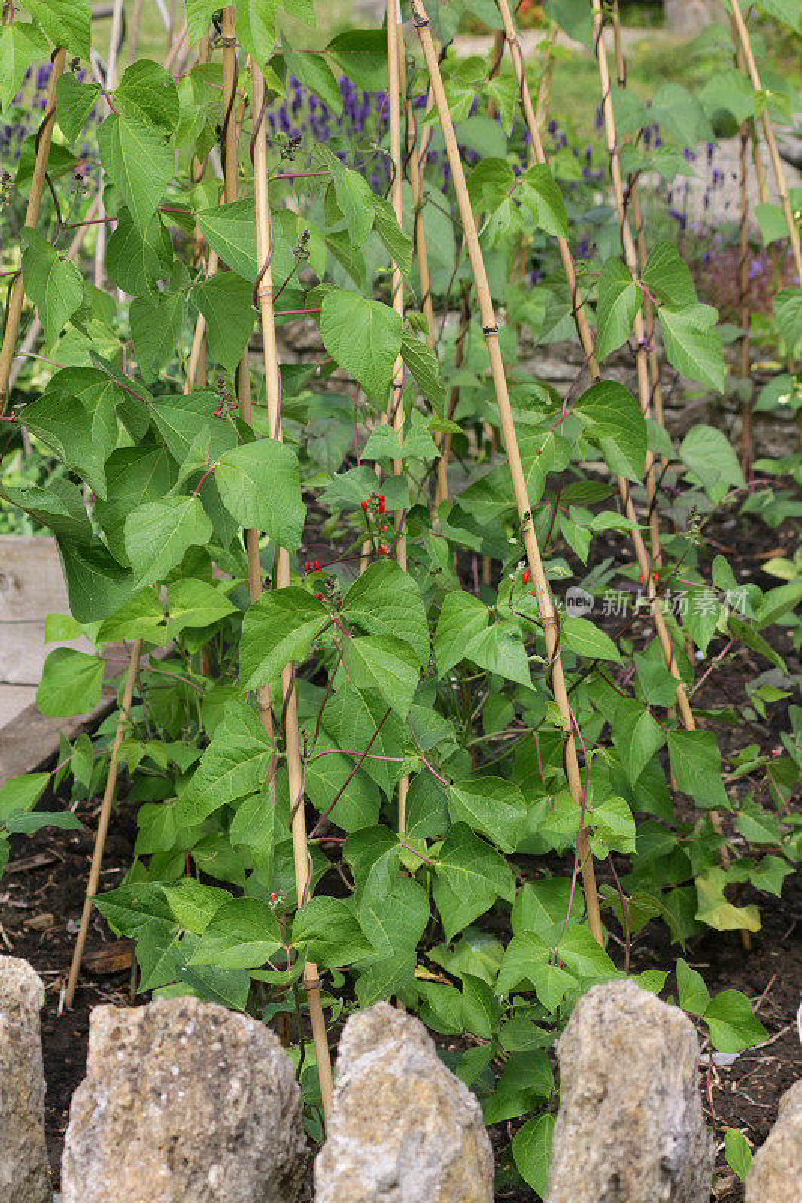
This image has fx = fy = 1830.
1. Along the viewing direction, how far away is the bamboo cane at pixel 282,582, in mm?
approx. 2044 millimeters
